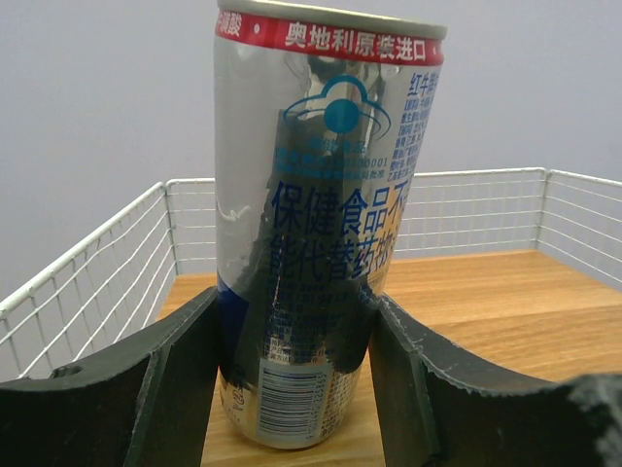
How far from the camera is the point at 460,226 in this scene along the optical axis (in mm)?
314

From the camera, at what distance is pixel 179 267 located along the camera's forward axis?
0.960 ft

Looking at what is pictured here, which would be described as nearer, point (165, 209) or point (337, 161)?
point (337, 161)

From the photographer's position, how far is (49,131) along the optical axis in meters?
0.32

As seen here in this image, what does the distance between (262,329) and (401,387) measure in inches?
1.69

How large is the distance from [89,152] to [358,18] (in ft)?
1.12

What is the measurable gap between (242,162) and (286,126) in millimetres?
14

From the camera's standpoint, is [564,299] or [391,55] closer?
[391,55]

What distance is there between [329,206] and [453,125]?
381mm

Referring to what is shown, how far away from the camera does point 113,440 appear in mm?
54

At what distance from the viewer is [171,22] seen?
0.32 m

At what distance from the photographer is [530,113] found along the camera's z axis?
432 mm

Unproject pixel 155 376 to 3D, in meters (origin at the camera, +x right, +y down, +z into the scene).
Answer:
(-0.031, 0.027, 0.073)

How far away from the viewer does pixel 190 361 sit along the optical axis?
0.279 ft

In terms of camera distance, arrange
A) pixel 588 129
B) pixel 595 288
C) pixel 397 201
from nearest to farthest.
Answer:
pixel 397 201, pixel 595 288, pixel 588 129

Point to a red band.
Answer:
[330, 40]

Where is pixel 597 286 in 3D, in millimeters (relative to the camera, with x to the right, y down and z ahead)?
(186, 33, 249)

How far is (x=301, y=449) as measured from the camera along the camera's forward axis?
0.431ft
